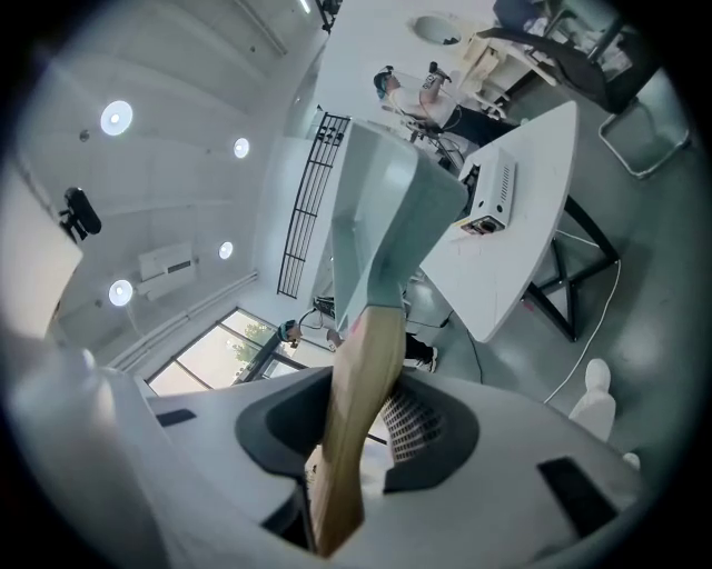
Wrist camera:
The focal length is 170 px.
Please compare the handle located at [358, 428] and the stove located at [491, 198] and say which is nearer to the camera. Use a full sentence.
Checking the handle located at [358, 428] against the stove located at [491, 198], the one with less depth is the handle.
Guess how far pixel [480, 233] is from the lens. Use a full sentence.
The estimated depth of pixel [480, 233] from the camera is 1.5 ft.
So how far away from us is pixel [273, 297] in this picture? Use a full sentence.
Pixel [273, 297] sits 18.3 ft from the camera.
